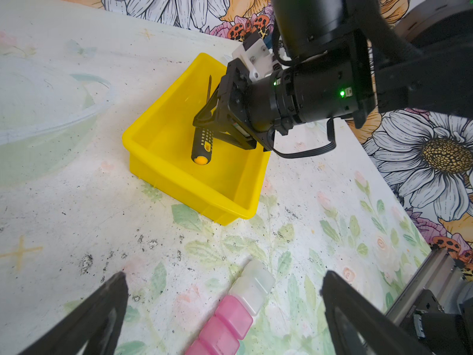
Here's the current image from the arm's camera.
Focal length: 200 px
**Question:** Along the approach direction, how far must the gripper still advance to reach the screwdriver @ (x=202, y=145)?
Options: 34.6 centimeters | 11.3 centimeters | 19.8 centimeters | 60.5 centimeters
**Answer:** 19.8 centimeters

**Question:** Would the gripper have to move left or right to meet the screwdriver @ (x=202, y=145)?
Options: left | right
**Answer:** left

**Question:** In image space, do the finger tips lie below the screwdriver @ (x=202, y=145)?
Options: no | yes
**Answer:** yes

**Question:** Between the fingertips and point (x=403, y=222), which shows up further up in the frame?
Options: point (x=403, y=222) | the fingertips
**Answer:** point (x=403, y=222)

